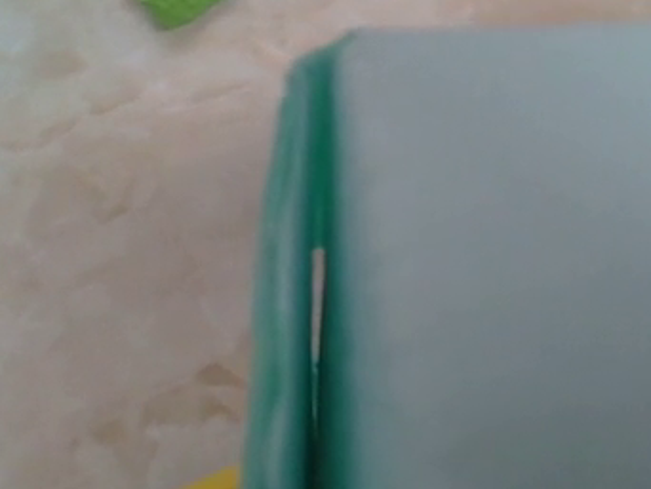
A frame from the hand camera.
(1) Please report the distance between the lens and the point at (200, 14). I need it in meters. A rough figure will do.
Solution: 0.29 m.
(2) need distance the point at (77, 118) to the point at (200, 14)
I need it in meters. A rough figure will do.
Solution: About 0.06 m, straight-line.
(3) Give me the depth of the point at (77, 118). I need it in meters. A rough figure will do.
Solution: The depth is 0.28 m.
(4) The point at (99, 444) — depth in meters? A rough figure will do.
Solution: Around 0.23 m.
(5) How far back from the lens is the point at (12, 208) in meters? A rough figure will do.
Solution: Estimated at 0.27 m.
